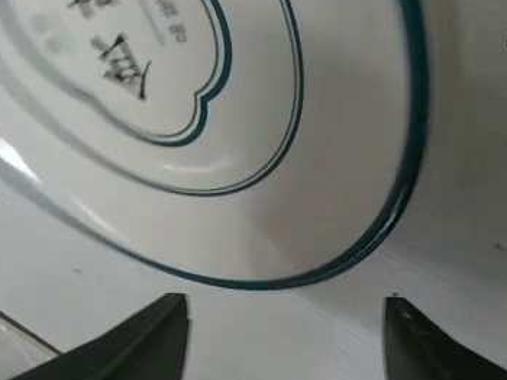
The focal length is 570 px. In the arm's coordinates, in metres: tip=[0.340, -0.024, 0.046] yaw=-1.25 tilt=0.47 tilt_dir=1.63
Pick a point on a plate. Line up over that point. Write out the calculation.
Plate: at (187, 68)
Going straight down, the gripper lands at: (338, 225)
Offset right in the picture ≈ -0.047 m
Offset up in the picture ≈ 0.041 m
Picture right, in the arm's axes = (cos(yaw), sin(yaw)) = (cos(-1.25), sin(-1.25)) = (0.315, -0.949)
Picture up, in the arm's axes = (-sin(yaw), cos(yaw)) = (0.949, 0.315)
Move = offset right × picture right + offset up × picture up = -0.047 × (0.315, -0.949) + 0.041 × (0.949, 0.315) = (0.024, 0.058) m
Target = tip + move = (0.340, -0.024) + (0.024, 0.058) = (0.364, 0.034) m
Length of the move = √(0.024² + 0.058²) = 0.063 m
Lined up to begin with (within 0.02 m)? 0.063 ≥ 0.02, so no
